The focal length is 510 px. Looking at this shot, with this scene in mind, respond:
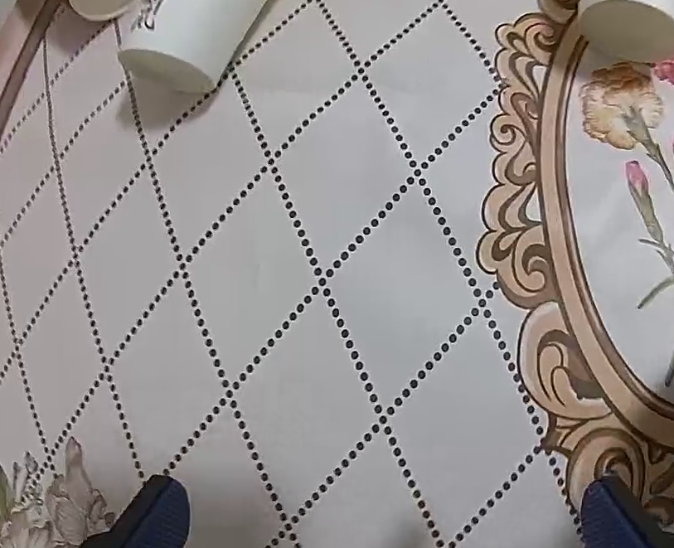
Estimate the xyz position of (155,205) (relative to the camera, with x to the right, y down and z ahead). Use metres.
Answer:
(-0.090, -0.035, 0.241)

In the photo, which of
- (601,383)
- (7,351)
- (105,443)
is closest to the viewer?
(601,383)

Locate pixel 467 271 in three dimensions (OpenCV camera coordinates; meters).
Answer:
(0.054, -0.002, 0.209)

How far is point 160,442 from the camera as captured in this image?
0.216 metres

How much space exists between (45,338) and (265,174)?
5.70 inches

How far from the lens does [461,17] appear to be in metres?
0.236

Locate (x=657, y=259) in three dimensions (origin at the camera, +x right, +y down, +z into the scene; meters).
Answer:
(0.142, -0.010, 0.196)

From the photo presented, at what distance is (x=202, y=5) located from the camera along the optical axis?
203 mm

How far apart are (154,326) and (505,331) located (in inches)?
6.20

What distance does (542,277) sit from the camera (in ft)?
0.666

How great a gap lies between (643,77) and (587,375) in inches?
6.14

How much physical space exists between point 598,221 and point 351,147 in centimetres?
11.6

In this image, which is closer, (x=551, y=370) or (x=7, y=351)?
(x=551, y=370)

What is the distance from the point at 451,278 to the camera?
8.25 inches

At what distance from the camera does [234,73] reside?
0.819 ft

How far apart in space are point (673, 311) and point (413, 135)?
142 mm

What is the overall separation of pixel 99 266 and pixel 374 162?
0.475ft

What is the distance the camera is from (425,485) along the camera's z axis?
0.193m

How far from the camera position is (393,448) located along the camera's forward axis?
19.9 cm

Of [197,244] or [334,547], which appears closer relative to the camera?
[334,547]

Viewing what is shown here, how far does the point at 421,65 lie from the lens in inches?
9.17

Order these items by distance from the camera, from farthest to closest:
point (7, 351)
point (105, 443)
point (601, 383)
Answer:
point (7, 351), point (105, 443), point (601, 383)
